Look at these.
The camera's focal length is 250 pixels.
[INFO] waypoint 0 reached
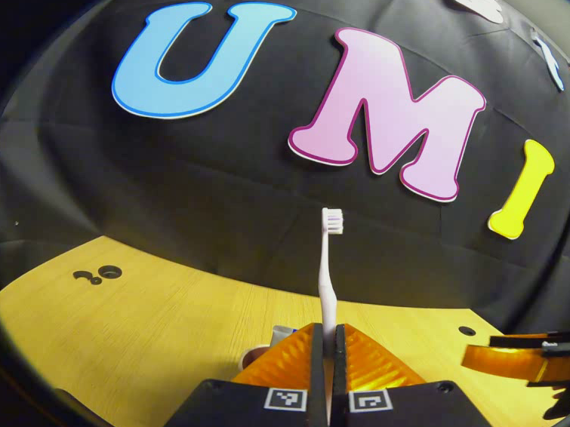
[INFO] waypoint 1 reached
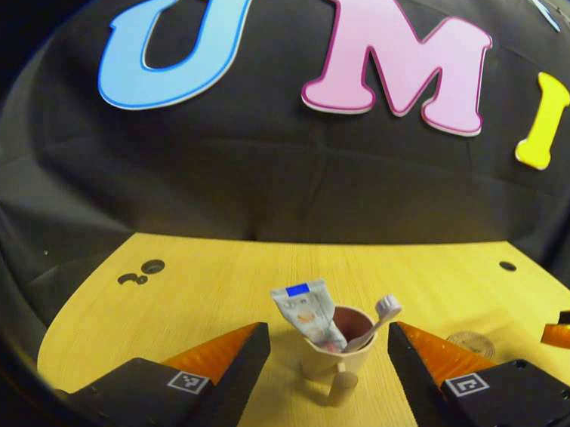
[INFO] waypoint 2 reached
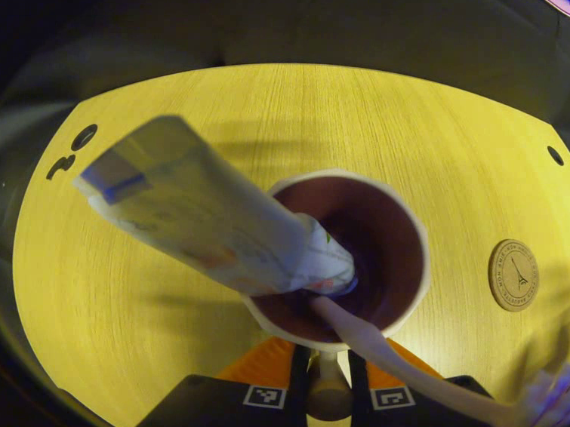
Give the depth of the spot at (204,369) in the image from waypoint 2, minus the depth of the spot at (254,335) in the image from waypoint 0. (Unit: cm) -19.0
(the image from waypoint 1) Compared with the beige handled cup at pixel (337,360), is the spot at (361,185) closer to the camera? no
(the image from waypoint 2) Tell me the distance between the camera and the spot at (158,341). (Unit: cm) 15.2
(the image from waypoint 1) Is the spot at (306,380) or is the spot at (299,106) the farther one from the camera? spot at (299,106)
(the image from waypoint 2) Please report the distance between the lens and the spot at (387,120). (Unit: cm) 23.7
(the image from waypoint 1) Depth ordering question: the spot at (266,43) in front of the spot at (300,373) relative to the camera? no
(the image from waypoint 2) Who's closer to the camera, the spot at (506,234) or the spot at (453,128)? spot at (506,234)
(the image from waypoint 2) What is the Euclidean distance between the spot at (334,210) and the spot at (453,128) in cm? 24.8
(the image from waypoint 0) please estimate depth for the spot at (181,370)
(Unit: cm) 21.9
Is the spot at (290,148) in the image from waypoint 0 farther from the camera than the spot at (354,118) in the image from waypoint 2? yes
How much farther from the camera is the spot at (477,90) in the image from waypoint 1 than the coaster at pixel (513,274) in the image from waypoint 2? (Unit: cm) 13.0
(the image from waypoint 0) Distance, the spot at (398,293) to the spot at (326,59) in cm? 56.0
